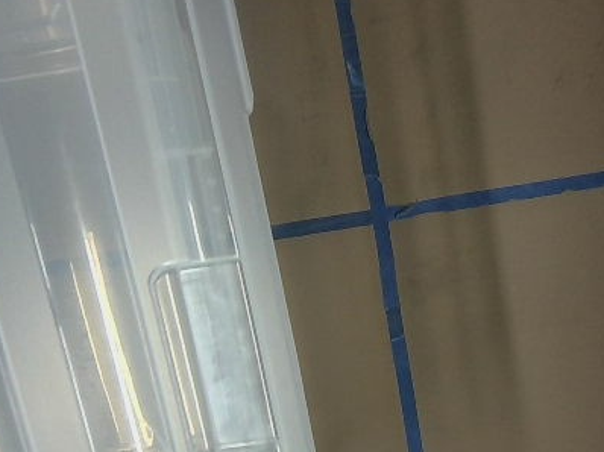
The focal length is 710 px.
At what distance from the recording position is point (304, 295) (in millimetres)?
465

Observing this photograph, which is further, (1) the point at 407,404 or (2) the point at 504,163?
(1) the point at 407,404

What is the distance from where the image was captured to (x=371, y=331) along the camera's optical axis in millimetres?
465

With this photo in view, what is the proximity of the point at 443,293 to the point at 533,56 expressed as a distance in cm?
15.9

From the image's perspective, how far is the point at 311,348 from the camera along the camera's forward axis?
0.47 metres

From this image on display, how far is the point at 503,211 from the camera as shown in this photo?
445 millimetres

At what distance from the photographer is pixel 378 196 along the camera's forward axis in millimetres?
451

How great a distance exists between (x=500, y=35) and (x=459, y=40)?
0.083 feet

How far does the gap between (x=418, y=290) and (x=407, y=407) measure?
0.269 ft

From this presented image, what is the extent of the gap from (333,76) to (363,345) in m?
0.17

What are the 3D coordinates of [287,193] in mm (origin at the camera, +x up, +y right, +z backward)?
(21, -9, -457)

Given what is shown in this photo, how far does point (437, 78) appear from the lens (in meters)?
0.44

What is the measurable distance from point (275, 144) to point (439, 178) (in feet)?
0.35

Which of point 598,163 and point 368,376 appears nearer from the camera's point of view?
point 598,163

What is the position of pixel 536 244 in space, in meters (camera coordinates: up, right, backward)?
(-0.012, 0.152, -0.446)

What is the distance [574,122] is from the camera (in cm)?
43.3

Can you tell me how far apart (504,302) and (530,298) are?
17 millimetres

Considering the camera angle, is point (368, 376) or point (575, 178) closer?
point (575, 178)

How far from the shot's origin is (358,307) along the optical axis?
1.519ft

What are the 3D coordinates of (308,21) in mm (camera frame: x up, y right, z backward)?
(124, 5, -441)

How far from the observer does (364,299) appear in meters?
0.46
